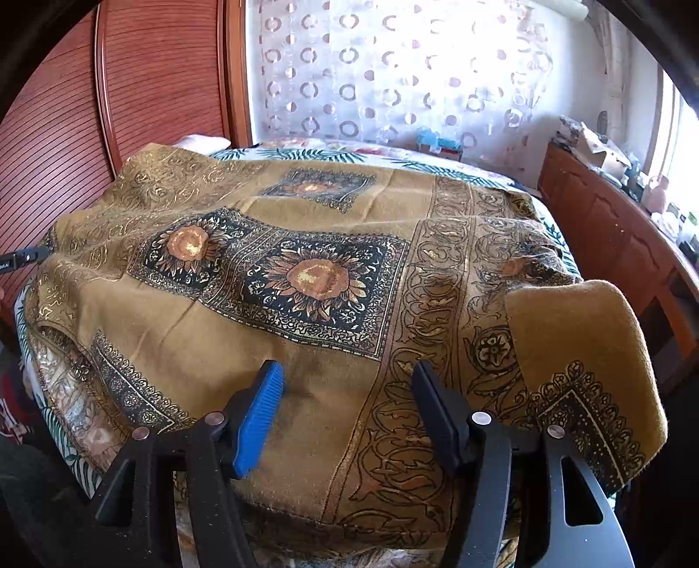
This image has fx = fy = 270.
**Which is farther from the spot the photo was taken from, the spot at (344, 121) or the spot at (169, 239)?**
spot at (344, 121)

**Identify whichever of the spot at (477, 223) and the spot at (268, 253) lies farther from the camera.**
spot at (477, 223)

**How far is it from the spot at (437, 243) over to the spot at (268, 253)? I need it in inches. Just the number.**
4.4

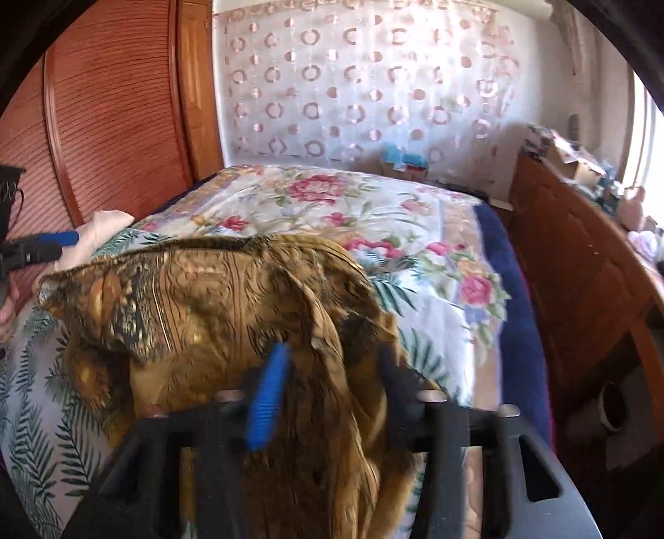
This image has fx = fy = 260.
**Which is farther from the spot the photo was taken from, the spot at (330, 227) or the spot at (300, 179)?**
spot at (300, 179)

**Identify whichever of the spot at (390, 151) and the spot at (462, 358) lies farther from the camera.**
spot at (390, 151)

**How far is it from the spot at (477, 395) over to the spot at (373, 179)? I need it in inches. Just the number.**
42.5

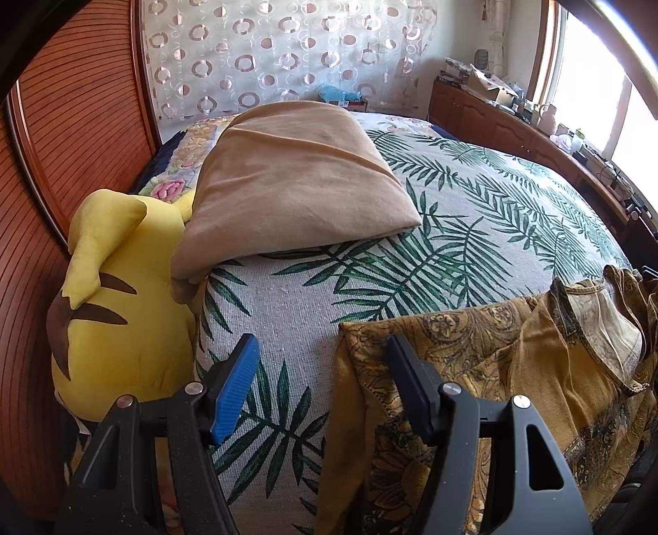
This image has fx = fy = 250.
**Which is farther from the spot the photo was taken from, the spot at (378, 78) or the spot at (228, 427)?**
spot at (378, 78)

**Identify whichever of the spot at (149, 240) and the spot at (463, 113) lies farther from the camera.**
spot at (463, 113)

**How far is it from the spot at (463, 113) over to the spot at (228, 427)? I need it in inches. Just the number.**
86.6

